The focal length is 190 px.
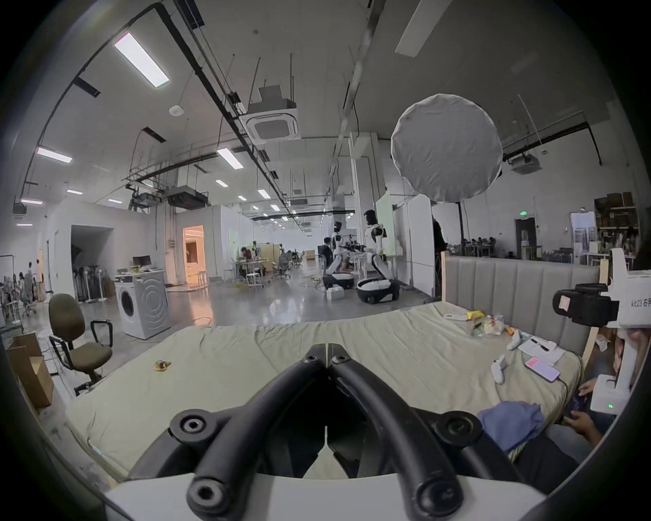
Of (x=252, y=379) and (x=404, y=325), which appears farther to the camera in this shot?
(x=404, y=325)

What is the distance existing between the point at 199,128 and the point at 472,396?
7543 mm

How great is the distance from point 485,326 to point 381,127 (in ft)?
23.191

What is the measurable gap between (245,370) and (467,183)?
176.3 centimetres

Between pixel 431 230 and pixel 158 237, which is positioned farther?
pixel 158 237

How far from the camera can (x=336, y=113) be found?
4940mm

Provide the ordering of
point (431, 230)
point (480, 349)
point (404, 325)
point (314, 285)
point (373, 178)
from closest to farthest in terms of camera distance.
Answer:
point (480, 349) < point (404, 325) < point (431, 230) < point (314, 285) < point (373, 178)

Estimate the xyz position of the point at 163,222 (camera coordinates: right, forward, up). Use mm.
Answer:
(-6477, 5830, 1540)

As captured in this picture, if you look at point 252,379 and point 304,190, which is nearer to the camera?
point 252,379

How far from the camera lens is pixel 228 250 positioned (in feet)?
23.096

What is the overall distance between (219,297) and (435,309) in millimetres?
4734

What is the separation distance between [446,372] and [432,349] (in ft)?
0.603

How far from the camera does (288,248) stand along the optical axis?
25.889 ft

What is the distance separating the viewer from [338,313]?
9.207ft

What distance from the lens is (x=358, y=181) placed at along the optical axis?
636.4cm

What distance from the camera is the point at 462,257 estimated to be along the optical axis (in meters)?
1.104

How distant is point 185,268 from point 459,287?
8516 mm

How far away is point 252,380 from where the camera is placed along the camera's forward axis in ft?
1.971

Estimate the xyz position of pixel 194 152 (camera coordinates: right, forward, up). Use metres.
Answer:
(-4.871, 5.359, 4.061)

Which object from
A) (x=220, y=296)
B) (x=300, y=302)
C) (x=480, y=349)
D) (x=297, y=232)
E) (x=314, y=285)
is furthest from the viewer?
(x=297, y=232)

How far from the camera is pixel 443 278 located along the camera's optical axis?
4.286 ft

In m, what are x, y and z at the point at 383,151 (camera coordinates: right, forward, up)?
(2.251, 6.589, 4.321)

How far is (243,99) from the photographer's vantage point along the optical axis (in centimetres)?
380.5
